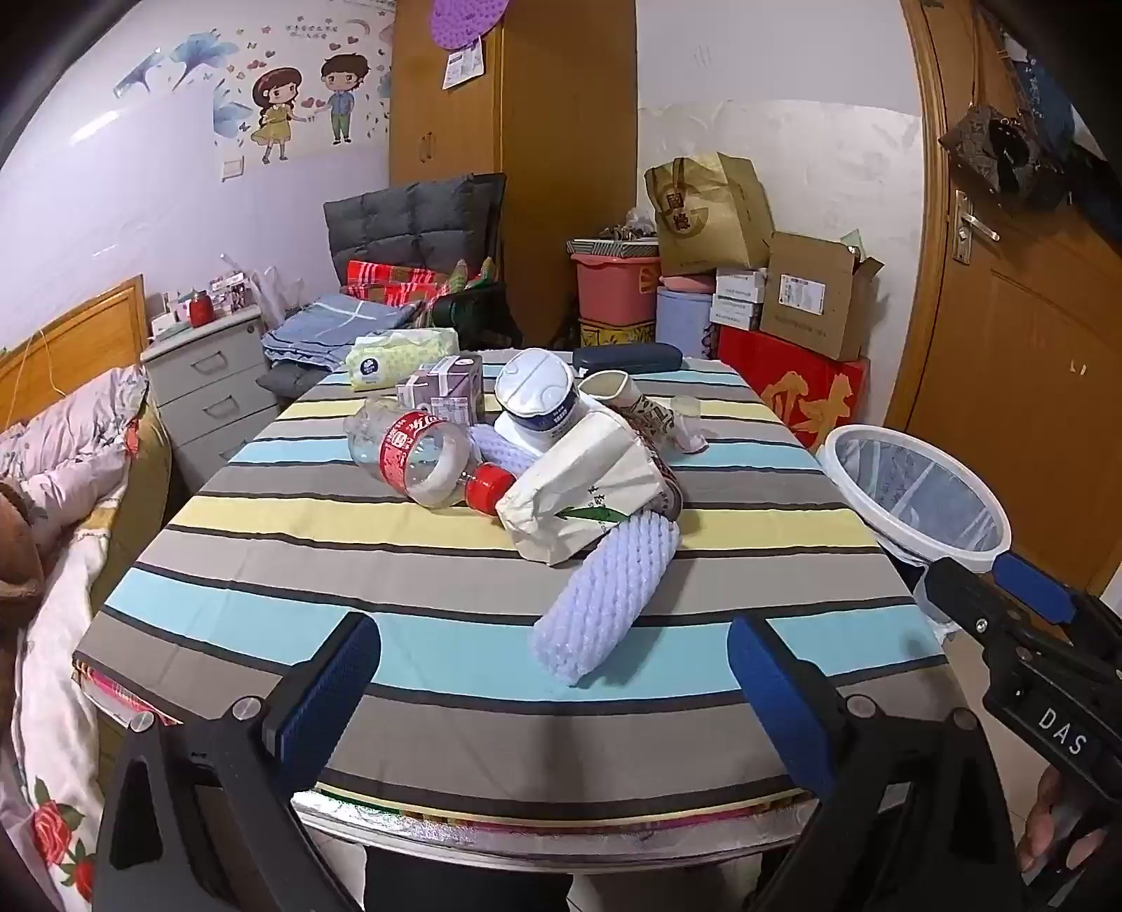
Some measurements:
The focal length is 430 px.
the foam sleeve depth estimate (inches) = 7.4
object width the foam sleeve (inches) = 1.5
